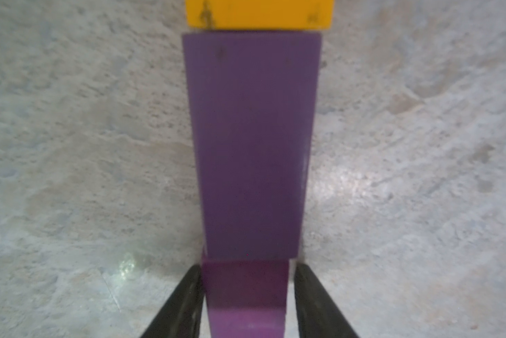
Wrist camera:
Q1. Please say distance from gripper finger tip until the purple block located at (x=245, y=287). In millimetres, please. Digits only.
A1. 17

